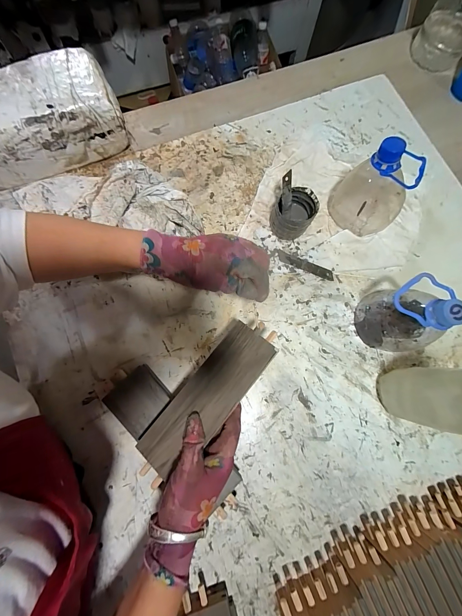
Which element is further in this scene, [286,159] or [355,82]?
[355,82]

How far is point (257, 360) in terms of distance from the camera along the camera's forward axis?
0.322m

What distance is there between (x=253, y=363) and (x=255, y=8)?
1526 millimetres

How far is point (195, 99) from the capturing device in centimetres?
51.9

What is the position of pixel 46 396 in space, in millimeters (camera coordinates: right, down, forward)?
(-268, 128, 371)

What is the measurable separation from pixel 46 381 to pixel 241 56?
1.374 meters

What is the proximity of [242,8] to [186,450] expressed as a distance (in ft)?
5.285

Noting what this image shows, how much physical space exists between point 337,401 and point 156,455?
0.877ft

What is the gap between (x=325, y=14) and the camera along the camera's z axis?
3.612 feet

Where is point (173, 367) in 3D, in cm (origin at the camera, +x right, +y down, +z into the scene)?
(-8.7, 9.0, 38.9)

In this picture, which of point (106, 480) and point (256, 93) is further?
point (256, 93)

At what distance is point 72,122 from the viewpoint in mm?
393

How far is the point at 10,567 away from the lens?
0.593 ft

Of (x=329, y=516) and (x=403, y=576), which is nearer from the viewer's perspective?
(x=403, y=576)

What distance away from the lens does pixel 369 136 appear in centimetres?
49.4

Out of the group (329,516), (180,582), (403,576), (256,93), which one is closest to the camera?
(180,582)

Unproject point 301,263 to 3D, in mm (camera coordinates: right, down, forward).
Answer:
(119, -75, 433)

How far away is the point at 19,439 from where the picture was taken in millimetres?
223

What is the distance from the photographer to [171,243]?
27.7 centimetres

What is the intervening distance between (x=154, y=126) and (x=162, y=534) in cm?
63.1

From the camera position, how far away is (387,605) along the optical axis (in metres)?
0.281

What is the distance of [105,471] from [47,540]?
0.145 meters

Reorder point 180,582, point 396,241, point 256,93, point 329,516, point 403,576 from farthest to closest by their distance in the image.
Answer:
point 256,93
point 396,241
point 329,516
point 403,576
point 180,582
